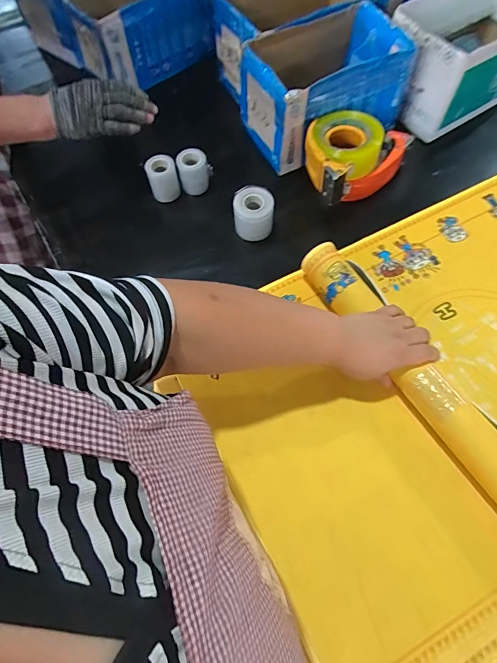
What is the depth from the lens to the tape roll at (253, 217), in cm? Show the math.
Opposite edges: (253, 185), (253, 242)
Physical size across the line of sight ≈ 9.8 cm
Size in pixels = 242 - 185 = 57 px
Focal length ≈ 380 px
Distance from the camera = focal length · physical size / size in pixels = 380 · 9.8 / 57 = 65.3 cm
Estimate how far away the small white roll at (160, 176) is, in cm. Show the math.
Opposite edges: (156, 155), (171, 202)
Physical size across the line of sight ≈ 9.2 cm
Size in pixels = √((171 - 156)² + (202 - 155)²) = 49 px
Distance from the camera = focal length · physical size / size in pixels = 380 · 9.2 / 49 = 71.3 cm
